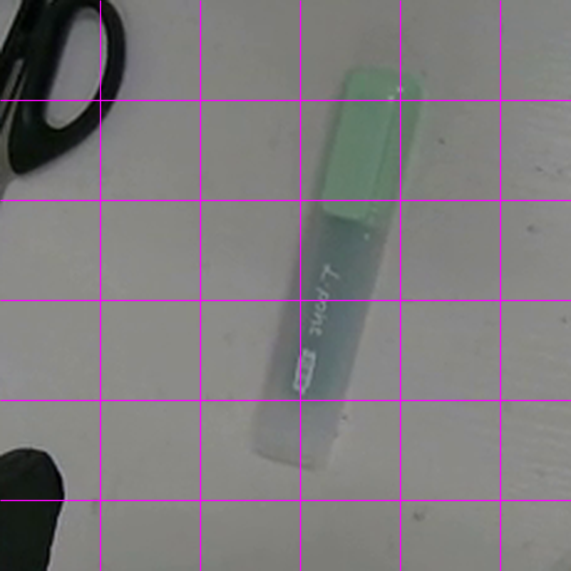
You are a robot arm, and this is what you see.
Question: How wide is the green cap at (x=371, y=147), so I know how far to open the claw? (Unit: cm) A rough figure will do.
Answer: 2 centimeters

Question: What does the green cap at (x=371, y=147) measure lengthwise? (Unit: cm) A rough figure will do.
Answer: 4 centimeters

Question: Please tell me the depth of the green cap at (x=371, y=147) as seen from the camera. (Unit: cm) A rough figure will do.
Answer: 28 centimeters

